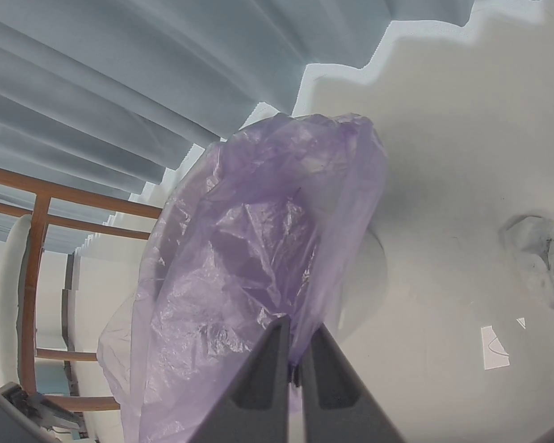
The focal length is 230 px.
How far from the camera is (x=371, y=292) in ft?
1.065

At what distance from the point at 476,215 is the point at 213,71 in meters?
0.555

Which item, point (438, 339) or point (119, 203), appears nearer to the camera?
point (438, 339)

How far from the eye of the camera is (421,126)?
1.007 feet

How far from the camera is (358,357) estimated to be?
1.033ft

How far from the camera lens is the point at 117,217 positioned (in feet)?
3.762

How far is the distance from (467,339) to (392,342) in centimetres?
10.4

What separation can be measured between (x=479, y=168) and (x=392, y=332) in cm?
26.6

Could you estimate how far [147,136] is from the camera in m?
0.587

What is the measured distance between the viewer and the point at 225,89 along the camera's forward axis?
47.8 centimetres

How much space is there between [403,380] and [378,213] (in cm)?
25.4

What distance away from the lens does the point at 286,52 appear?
1.319 feet

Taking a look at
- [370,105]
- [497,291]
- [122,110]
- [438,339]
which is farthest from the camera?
[122,110]

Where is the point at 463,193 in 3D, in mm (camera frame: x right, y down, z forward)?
(258, -35, 260)

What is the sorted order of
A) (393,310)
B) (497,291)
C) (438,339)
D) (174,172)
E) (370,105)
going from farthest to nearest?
(174,172) → (370,105) → (393,310) → (438,339) → (497,291)

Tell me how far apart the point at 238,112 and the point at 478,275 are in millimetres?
582

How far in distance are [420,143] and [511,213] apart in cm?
17.1

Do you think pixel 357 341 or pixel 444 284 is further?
pixel 357 341

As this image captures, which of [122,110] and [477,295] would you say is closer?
[477,295]

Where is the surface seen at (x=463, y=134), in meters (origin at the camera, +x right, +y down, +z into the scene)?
(0.275, -0.125, 0.262)

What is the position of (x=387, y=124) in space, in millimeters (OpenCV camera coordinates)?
(188, -164, 346)

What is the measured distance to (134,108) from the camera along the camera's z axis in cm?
42.7

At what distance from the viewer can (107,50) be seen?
29.9 centimetres
